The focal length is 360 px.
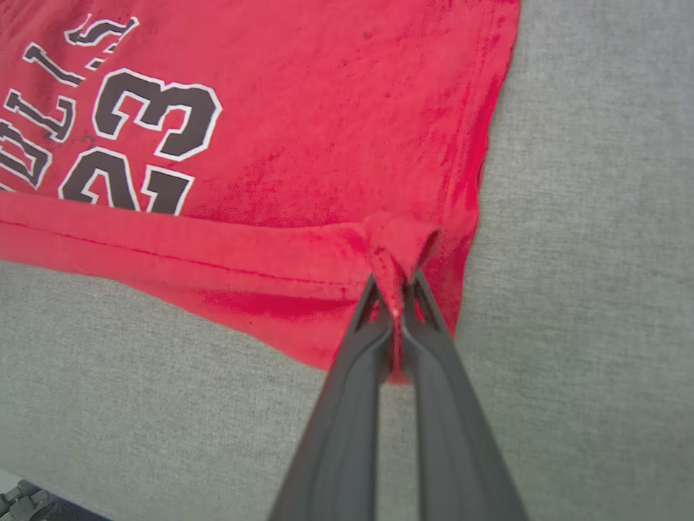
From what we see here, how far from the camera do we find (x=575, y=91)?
0.483 ft

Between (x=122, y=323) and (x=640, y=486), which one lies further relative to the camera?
(x=122, y=323)

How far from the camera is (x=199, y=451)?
174 millimetres

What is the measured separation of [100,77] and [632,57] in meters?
0.293

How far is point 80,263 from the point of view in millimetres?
183

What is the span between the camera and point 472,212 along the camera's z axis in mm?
148

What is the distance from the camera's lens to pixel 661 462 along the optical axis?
4.60 inches

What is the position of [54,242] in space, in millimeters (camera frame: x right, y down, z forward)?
(-145, -9, 188)

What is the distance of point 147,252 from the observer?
0.557ft

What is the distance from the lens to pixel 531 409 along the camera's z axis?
0.133 metres

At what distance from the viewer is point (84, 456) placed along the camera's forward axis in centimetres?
19.5

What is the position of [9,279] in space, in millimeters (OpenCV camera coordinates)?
(-197, 11, 222)

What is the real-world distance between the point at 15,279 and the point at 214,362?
0.143 meters

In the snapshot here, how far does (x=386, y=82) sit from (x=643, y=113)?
119mm

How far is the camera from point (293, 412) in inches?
6.36

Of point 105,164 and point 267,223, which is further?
point 105,164

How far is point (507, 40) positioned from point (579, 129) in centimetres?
5.8

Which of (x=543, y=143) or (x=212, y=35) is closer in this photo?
(x=543, y=143)

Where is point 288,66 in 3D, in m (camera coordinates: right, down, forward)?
(-0.031, -0.104, 0.191)

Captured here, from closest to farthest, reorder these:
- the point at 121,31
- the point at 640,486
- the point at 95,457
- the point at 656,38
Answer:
the point at 640,486
the point at 656,38
the point at 95,457
the point at 121,31

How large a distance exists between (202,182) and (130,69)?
0.098m

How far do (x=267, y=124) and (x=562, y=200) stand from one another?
14.6cm

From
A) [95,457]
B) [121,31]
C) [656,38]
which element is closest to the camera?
[656,38]
